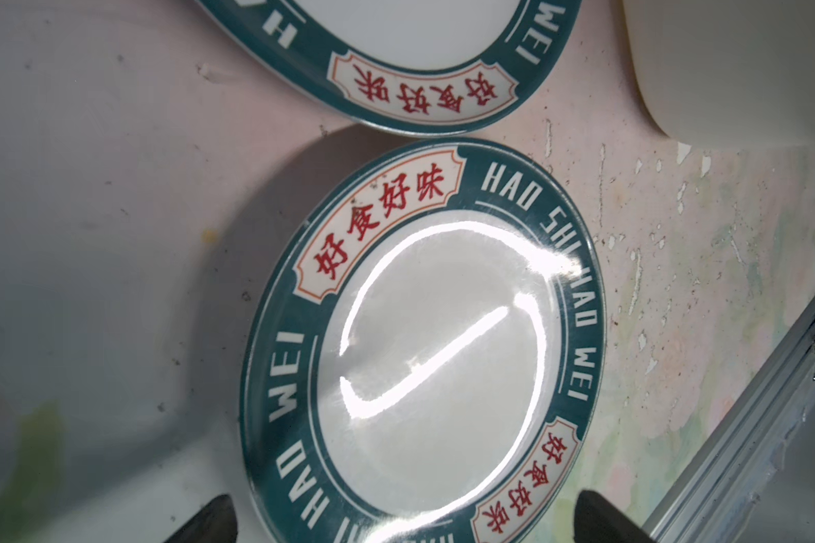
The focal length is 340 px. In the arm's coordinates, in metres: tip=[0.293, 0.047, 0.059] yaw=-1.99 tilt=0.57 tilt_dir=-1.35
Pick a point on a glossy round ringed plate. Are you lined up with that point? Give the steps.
Glossy round ringed plate: pixel (422, 375)
Going straight down, the gripper lands at: (344, 433)
Error right in the image: about 0.037 m
Error up in the image: about 0.016 m
Image right, in the arm's axes = (cos(yaw), sin(yaw)) = (cos(-1.99), sin(-1.99)) = (-0.407, -0.913)
Image up, in the arm's axes = (-sin(yaw), cos(yaw)) = (0.913, -0.407)
Move = error right * image right + error up * image up = 0.037 * (-0.407, -0.913) + 0.016 * (0.913, -0.407) = (0.000, -0.040) m
Goal = tip + move = (0.293, 0.047) + (0.000, -0.040) = (0.293, 0.007) m
Distance to move = sqrt(0.000^2 + (-0.040)^2) = 0.040 m
Lined up (within 0.02 m)? 0.040 >= 0.02, so no
